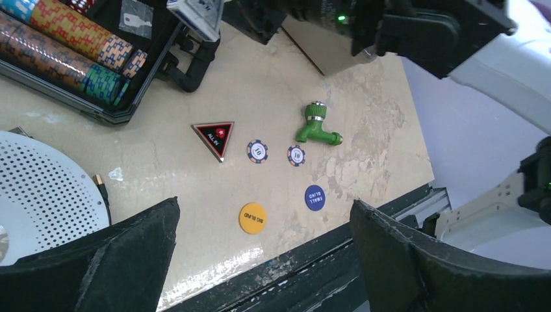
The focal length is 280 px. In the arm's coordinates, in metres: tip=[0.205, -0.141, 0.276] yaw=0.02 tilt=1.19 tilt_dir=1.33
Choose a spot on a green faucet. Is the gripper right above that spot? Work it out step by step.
Green faucet: pixel (312, 132)
Going straight down, the gripper lands at: (160, 222)
Gap right in the image: about 0.244 m
Gap up in the image: about 0.169 m
Image right, in the arm's axes = (cos(yaw), sin(yaw)) = (cos(0.02), sin(0.02)) = (1.000, 0.020)
Image up, in the arm's axes = (-sin(yaw), cos(yaw)) = (-0.020, 1.000)
Move = gap right * image right + gap up * image up = 0.244 * (1.000, 0.020) + 0.169 * (-0.020, 1.000) = (0.241, 0.174) m
Goal = tip + move = (0.205, -0.141) + (0.241, 0.174) = (0.446, 0.033) m
Length of the move = sqrt(0.241^2 + 0.174^2) = 0.297 m
Lined up (within 0.02 m)? 0.297 >= 0.02, so no
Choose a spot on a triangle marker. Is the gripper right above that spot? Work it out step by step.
Triangle marker: pixel (213, 132)
Going straight down, the gripper lands at: (160, 222)
Gap right in the image: about 0.060 m
Gap up in the image: about 0.134 m
Image right, in the arm's axes = (cos(yaw), sin(yaw)) = (cos(0.02), sin(0.02)) = (1.000, 0.020)
Image up, in the arm's axes = (-sin(yaw), cos(yaw)) = (-0.020, 1.000)
Move = gap right * image right + gap up * image up = 0.060 * (1.000, 0.020) + 0.134 * (-0.020, 1.000) = (0.057, 0.135) m
Goal = tip + move = (0.205, -0.141) + (0.057, 0.135) = (0.262, -0.006) m
Length of the move = sqrt(0.057^2 + 0.135^2) = 0.147 m
Lined up (within 0.02 m)? 0.147 >= 0.02, so no
